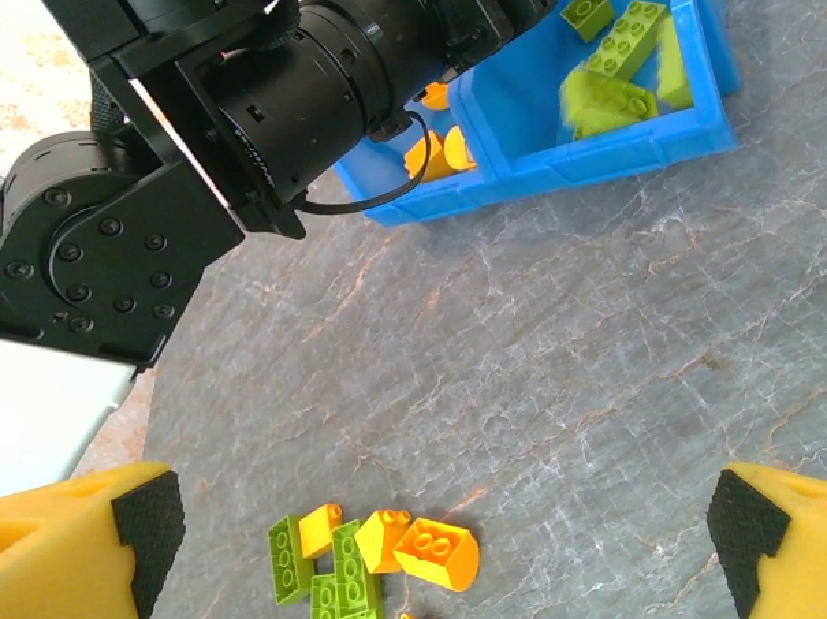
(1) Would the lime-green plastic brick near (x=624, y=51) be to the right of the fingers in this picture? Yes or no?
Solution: Yes.
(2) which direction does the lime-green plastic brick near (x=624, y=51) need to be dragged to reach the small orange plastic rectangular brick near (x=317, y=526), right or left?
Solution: Left.
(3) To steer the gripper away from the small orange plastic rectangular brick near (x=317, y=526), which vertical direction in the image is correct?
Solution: Up.
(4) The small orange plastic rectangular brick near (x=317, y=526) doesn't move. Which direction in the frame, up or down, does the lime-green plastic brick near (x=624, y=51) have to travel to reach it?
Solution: Down.
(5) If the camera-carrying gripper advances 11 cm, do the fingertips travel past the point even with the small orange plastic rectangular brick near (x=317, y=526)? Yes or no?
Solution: No.
